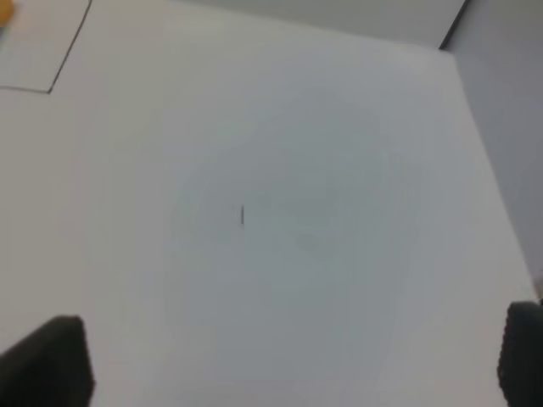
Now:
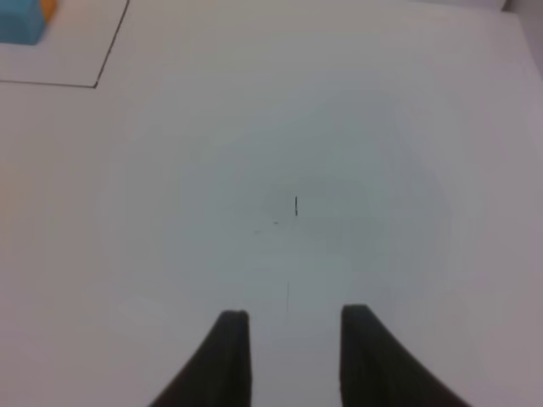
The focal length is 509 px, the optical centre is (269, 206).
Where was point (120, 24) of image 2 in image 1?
[78, 32]
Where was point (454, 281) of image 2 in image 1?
[382, 292]
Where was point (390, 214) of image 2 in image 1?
[328, 229]
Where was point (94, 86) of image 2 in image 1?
[48, 92]
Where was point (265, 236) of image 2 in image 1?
[211, 244]
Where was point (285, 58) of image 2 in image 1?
[238, 76]
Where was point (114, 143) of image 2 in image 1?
[66, 148]
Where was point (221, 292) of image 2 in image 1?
[164, 296]
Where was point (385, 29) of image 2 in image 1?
[333, 56]
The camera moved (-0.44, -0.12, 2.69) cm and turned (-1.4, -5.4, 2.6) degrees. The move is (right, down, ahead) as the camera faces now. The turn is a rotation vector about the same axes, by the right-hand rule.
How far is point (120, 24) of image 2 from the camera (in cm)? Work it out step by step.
In image 1: (78, 32)
Lens distortion: small
Corrected for the turn = (78, 32) rotated by (1.4, 5.4, -2.6) degrees = (122, 31)
Parallax in y = 31 − 24 = 7 px, too small to triangulate
Estimated depth ≈ 57.8 cm
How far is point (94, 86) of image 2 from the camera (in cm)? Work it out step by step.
In image 1: (48, 92)
Lens distortion: small
Corrected for the turn = (48, 92) rotated by (1.4, 5.4, -2.6) degrees = (97, 92)
Parallax in y = 92 − 86 = 6 px, too small to triangulate
Estimated depth ≈ 51.2 cm
